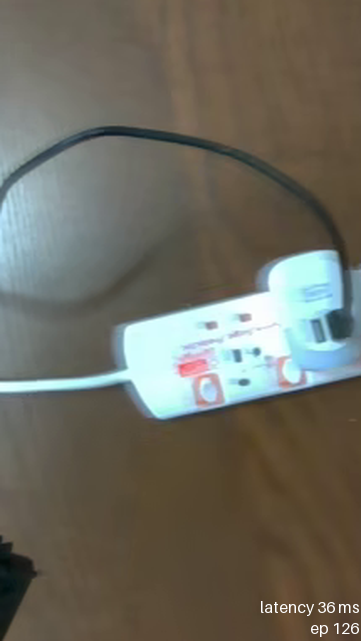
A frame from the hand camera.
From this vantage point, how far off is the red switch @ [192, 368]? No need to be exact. 36 centimeters
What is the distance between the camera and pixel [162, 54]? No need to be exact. 38 centimeters
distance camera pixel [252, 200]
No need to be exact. 38 centimeters
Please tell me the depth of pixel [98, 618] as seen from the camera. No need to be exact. 39 centimeters
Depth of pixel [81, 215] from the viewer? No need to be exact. 39 centimeters
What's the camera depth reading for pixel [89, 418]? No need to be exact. 39 centimeters
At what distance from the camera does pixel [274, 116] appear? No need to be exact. 37 centimeters
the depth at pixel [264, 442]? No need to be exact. 38 centimeters
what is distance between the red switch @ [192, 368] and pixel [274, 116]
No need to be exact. 19 centimeters
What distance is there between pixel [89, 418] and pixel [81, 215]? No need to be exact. 14 centimeters
